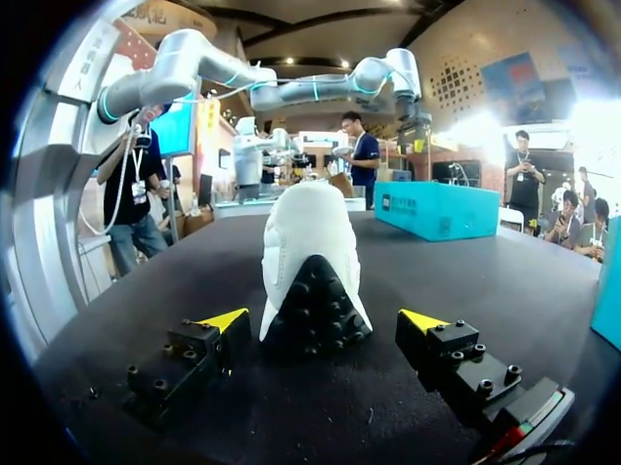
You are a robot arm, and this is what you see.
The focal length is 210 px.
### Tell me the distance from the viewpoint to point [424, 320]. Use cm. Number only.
8.4

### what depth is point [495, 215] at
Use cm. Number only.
43.6

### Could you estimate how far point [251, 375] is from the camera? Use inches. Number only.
4.6

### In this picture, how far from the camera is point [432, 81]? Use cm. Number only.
428.4

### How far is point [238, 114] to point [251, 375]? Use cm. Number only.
708.4

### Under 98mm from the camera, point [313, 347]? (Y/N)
N

